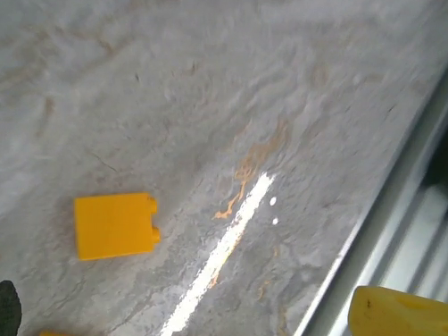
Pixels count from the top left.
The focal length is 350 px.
Could you estimate how far the orange lego is from the fingertips of the gripper?
a. 9.2 centimetres b. 16.9 centimetres c. 30.9 centimetres
a
